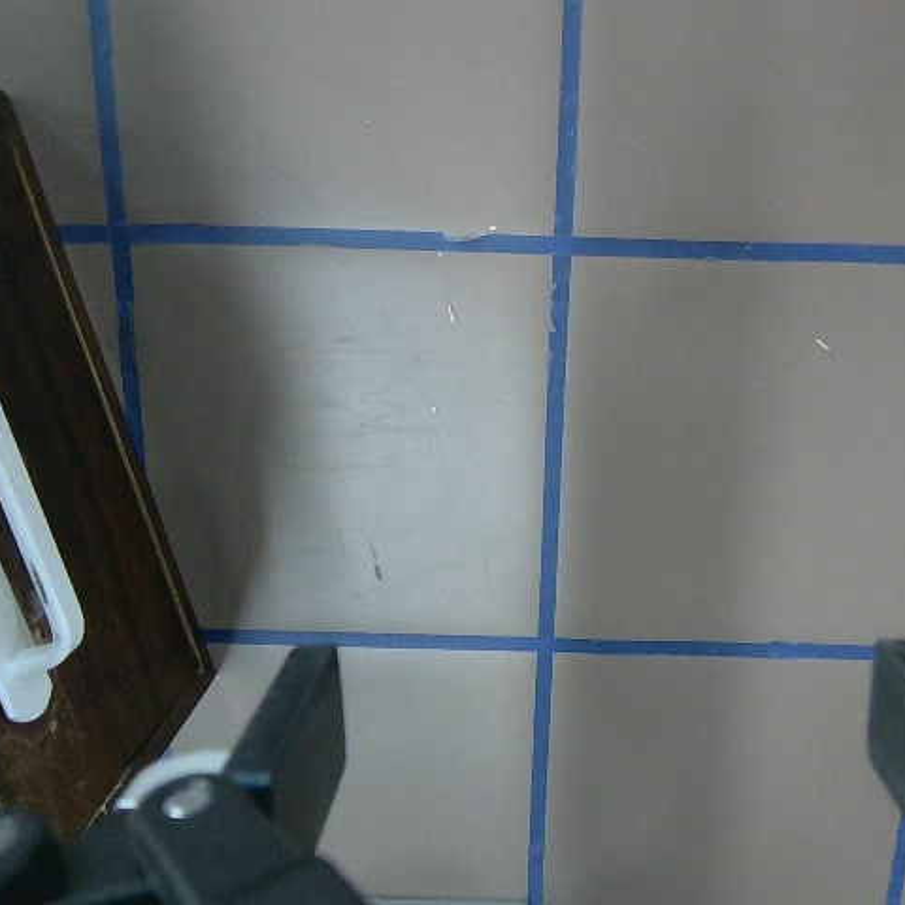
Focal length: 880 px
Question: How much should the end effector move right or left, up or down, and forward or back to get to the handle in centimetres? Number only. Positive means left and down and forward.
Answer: (+22.6, +8.7, +17.5)

